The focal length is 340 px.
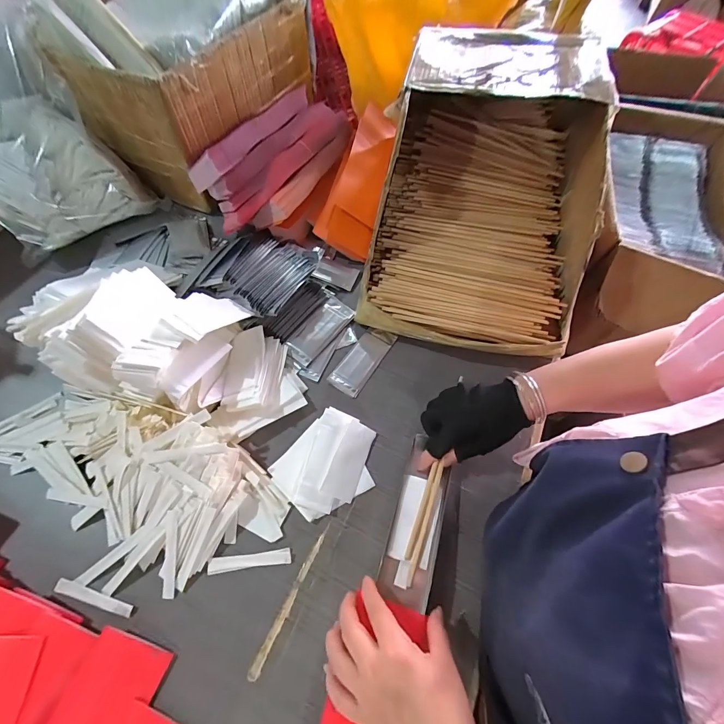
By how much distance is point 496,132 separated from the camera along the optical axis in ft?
1.967

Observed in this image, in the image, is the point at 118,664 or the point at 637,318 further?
the point at 637,318

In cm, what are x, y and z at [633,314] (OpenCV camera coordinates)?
(46.1, -8.0, 58.3)

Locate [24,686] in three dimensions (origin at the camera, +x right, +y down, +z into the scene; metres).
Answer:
(-0.317, 0.304, 0.322)

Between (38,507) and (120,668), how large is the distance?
0.209 metres

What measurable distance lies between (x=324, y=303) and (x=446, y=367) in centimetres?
21.9

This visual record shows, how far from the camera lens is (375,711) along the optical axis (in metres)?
0.264

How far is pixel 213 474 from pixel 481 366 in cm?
38.5

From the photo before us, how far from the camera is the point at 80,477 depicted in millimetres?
410

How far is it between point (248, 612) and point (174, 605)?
0.261ft

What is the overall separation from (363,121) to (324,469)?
610mm

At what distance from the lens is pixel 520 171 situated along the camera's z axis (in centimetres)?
58.5

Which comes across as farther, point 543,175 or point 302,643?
point 543,175

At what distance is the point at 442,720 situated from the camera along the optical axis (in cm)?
24.3

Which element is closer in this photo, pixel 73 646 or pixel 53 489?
pixel 73 646

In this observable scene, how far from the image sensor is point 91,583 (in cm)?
37.7

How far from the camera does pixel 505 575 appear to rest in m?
0.285

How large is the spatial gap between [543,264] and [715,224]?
54.5 cm

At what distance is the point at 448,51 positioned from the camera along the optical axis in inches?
20.83

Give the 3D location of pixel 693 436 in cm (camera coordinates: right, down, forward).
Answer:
(20.9, 4.7, 21.7)

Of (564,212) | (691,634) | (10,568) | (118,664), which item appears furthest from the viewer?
(564,212)

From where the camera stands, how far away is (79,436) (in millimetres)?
415

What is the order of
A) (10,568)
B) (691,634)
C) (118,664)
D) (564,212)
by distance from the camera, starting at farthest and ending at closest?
(564,212)
(10,568)
(118,664)
(691,634)
